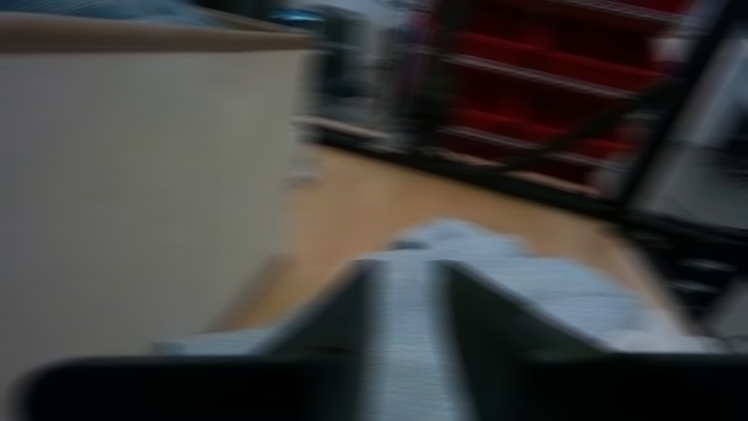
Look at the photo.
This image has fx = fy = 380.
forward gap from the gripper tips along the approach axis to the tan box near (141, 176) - 6.3 centimetres
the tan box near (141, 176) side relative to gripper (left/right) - left
